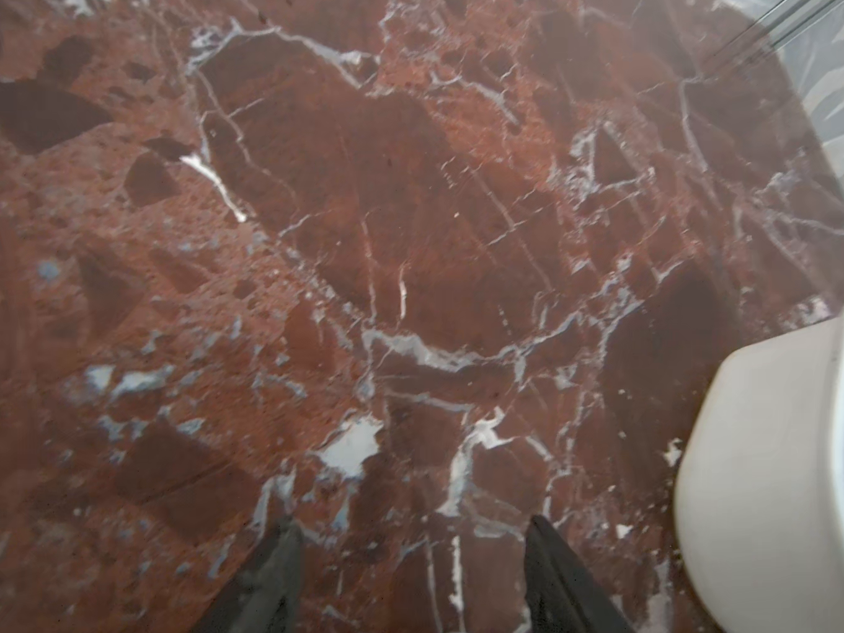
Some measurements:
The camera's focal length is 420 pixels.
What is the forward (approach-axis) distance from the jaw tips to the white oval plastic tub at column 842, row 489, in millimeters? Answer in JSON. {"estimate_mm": 27}
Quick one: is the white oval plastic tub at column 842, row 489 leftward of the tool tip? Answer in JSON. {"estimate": false}
